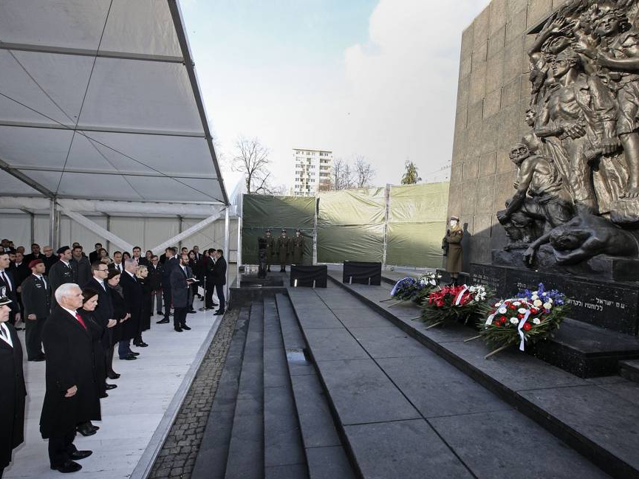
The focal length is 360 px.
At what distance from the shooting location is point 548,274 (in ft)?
18.6

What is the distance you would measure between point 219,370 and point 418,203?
11.8 m

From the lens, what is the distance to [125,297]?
6304 mm

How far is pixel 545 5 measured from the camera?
7.90 m

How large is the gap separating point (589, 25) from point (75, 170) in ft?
38.3

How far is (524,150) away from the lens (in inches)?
276

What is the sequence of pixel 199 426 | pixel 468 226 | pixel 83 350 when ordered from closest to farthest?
1. pixel 83 350
2. pixel 199 426
3. pixel 468 226

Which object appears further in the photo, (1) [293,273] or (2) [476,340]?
(1) [293,273]

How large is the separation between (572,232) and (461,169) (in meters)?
5.71

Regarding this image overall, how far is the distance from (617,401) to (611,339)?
3.96 feet

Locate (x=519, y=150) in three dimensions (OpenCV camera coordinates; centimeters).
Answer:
(399, -177, 708)

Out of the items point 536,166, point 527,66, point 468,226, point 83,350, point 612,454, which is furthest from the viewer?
point 468,226

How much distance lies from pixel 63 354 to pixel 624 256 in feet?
23.0

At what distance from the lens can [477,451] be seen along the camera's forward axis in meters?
2.77

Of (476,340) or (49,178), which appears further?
(49,178)

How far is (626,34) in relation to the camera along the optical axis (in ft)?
17.5

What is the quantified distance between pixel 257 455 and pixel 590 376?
11.8ft

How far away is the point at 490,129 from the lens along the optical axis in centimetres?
957

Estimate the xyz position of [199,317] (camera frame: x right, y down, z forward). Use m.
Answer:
(-3.31, 2.17, 9.93)

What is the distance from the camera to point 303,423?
3.63 metres

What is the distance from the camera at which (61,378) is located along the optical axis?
3.19 m

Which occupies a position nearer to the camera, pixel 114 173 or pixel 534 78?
pixel 534 78

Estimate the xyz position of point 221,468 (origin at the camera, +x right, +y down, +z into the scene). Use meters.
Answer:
(-0.97, 2.27, 3.56)
